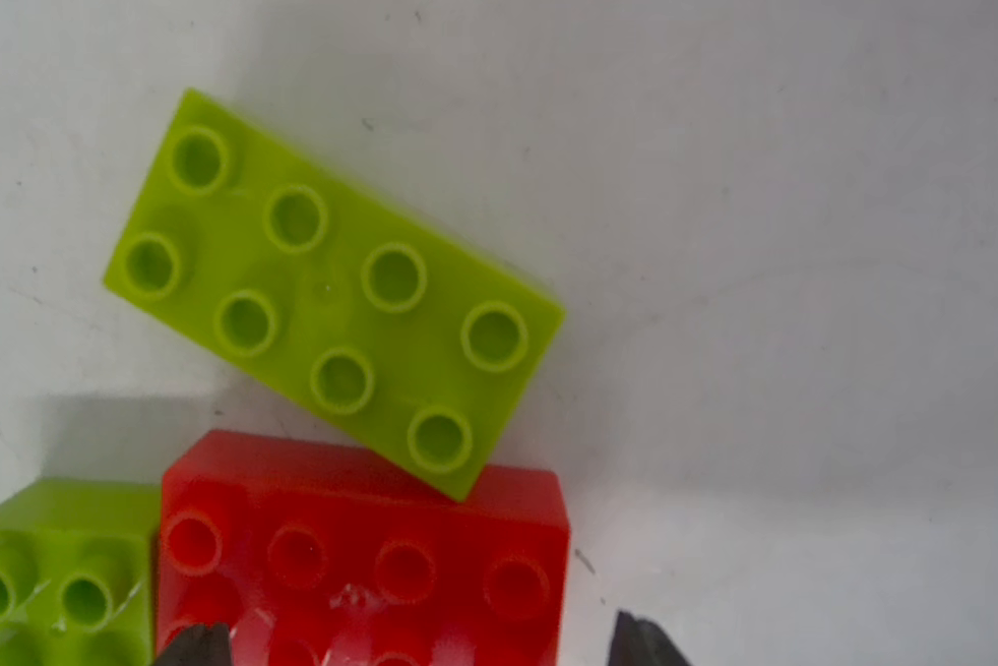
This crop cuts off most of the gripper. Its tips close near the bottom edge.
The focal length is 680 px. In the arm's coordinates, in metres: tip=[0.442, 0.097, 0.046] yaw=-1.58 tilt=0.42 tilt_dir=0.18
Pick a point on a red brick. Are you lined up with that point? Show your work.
Red brick: pixel (362, 580)
Spot straight below the gripper: (425, 618)
Gap right in the image ≈ -0.010 m
Gap up in the image ≈ 0.005 m
Image right, in the arm's axes = (cos(yaw), sin(yaw)) = (cos(-1.58), sin(-1.58)) = (-0.009, -1.000)
Image up, in the arm's axes = (-sin(yaw), cos(yaw)) = (1.000, -0.009)
Move = gap right × image right + gap up × image up = -0.010 × (-0.009, -1.000) + 0.005 × (1.000, -0.009) = (0.005, 0.010) m
Target = tip + move = (0.442, 0.097) + (0.005, 0.010) = (0.447, 0.107) m
Length of the move = √(0.005² + 0.010²) = 0.011 m
Lined up (within 0.02 m)? 0.011 < 0.02, so yes
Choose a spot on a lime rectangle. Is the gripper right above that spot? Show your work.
Lime rectangle: pixel (331, 290)
Spot straight below the gripper: (425, 618)
Gap right in the image ≈ -0.015 m
Gap up in the image ≈ 0.047 m
Image right, in the arm's axes = (cos(yaw), sin(yaw)) = (cos(-1.58), sin(-1.58)) = (-0.009, -1.000)
Image up, in the arm's axes = (-sin(yaw), cos(yaw)) = (1.000, -0.009)
Move = gap right × image right + gap up × image up = -0.015 × (-0.009, -1.000) + 0.047 × (1.000, -0.009) = (0.047, 0.015) m
Target = tip + move = (0.442, 0.097) + (0.047, 0.015) = (0.489, 0.112) m
Length of the move = √(0.047² + 0.015²) = 0.049 m
Lined up (within 0.02 m)? 0.049 ≥ 0.02, so no
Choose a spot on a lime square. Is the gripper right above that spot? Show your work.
Lime square: pixel (57, 605)
Spot straight below the gripper: (425, 618)
Gap right in the image ≈ -0.058 m
Gap up in the image ≈ 0.000 m
Image right, in the arm's axes = (cos(yaw), sin(yaw)) = (cos(-1.58), sin(-1.58)) = (-0.009, -1.000)
Image up, in the arm's axes = (-sin(yaw), cos(yaw)) = (1.000, -0.009)
Move = gap right × image right + gap up × image up = -0.058 × (-0.009, -1.000) + 0.000 × (1.000, -0.009) = (0.001, 0.058) m
Target = tip + move = (0.442, 0.097) + (0.001, 0.058) = (0.443, 0.155) m
Length of the move = √(0.001² + 0.058²) = 0.058 m
Lined up (within 0.02 m)? 0.058 ≥ 0.02, so no
